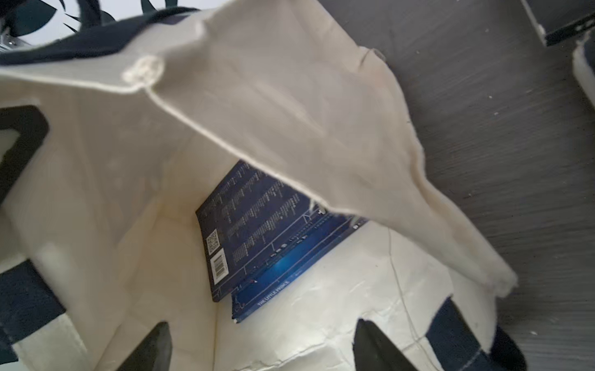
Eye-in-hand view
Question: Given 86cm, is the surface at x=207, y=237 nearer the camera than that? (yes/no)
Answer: Yes.

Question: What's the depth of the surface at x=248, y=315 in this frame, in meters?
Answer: Maybe 0.302m.

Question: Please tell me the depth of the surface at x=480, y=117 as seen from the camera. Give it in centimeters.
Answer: 22.5cm from the camera.

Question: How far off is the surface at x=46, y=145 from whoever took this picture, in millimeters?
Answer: Approximately 155mm.

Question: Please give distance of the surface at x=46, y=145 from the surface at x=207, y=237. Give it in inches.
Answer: About 8.6in.

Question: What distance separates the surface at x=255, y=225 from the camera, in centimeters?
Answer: Close to 30.9cm.

